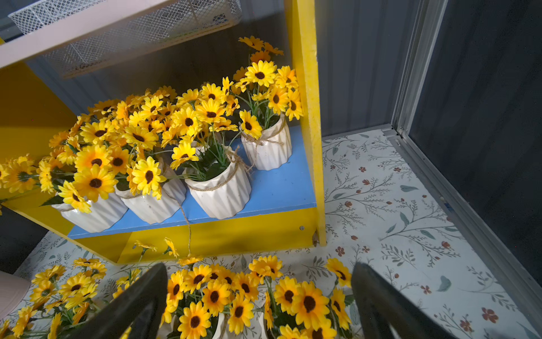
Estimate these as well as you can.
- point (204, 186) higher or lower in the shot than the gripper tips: Higher.
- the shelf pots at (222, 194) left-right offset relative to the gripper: Left by 6.1cm.
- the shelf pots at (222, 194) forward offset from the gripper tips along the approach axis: 17.1cm.
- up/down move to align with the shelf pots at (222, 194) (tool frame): Down by 7.2cm.
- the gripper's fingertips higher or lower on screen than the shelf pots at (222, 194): Lower.
